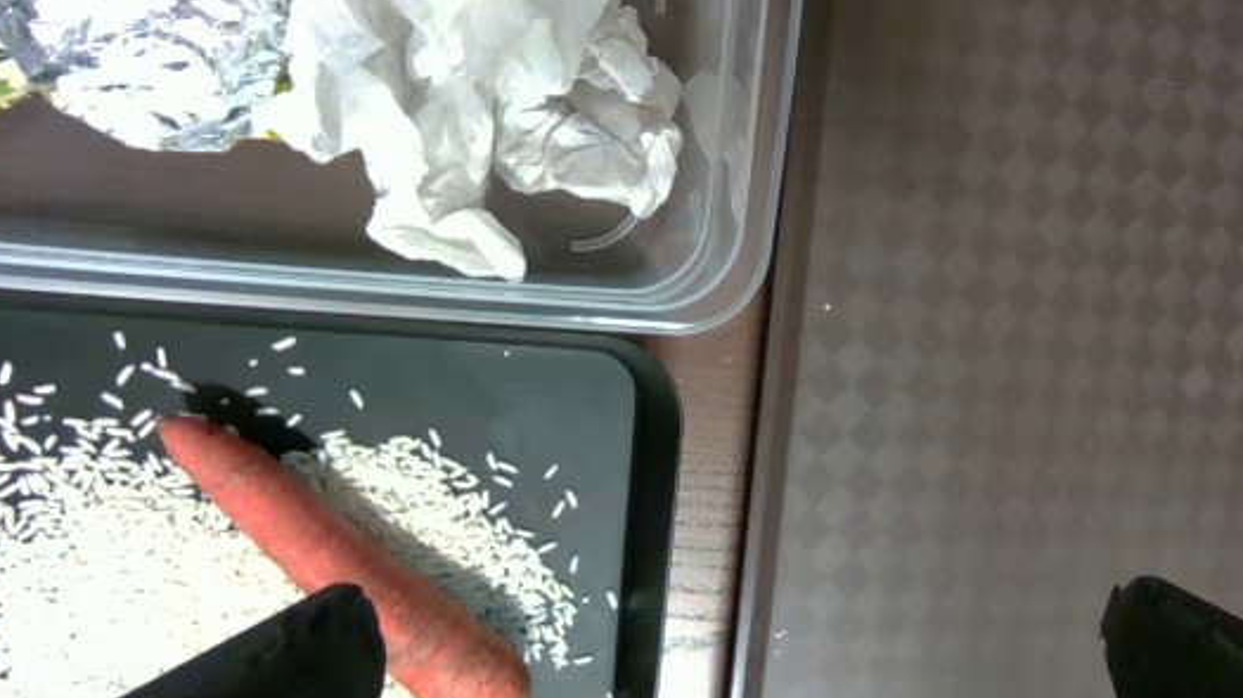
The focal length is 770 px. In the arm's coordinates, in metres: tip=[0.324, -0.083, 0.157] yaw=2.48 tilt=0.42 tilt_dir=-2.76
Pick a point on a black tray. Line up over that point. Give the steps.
Black tray: at (550, 398)
Spot straight below the gripper: (623, 405)
Offset right in the image ≈ -0.023 m
Offset up in the image ≈ 0.004 m
Image right, in the arm's axes = (cos(yaw), sin(yaw)) = (cos(2.48), sin(2.48)) = (-0.789, 0.614)
Image up, in the arm's axes = (-sin(yaw), cos(yaw)) = (-0.614, -0.789)
Move = offset right × image right + offset up × image up = -0.023 × (-0.789, 0.614) + 0.004 × (-0.614, -0.789) = (0.016, -0.017) m
Target = tip + move = (0.324, -0.083) + (0.016, -0.017) = (0.340, -0.100) m
Length of the move = √(0.016² + (-0.017)²) = 0.023 m
Lined up before the move (within 0.02 m)? 0.023 ≥ 0.02, so no
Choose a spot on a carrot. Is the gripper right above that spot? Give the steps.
Carrot: at (455, 661)
Spot straight below the gripper: (623, 405)
Offset right in the image ≈ -0.051 m
Offset up in the image ≈ -0.071 m
Image right, in the arm's axes = (cos(yaw), sin(yaw)) = (cos(2.48), sin(2.48)) = (-0.789, 0.614)
Image up, in the arm's axes = (-sin(yaw), cos(yaw)) = (-0.614, -0.789)
Move = offset right × image right + offset up × image up = -0.051 × (-0.789, 0.614) + (-0.071) × (-0.614, -0.789) = (0.084, 0.025) m
Target = tip + move = (0.324, -0.083) + (0.084, 0.025) = (0.408, -0.058) m
Length of the move = √(0.084² + 0.025²) = 0.088 m
Lined up (within 0.02 m)? 0.088 ≥ 0.02, so no
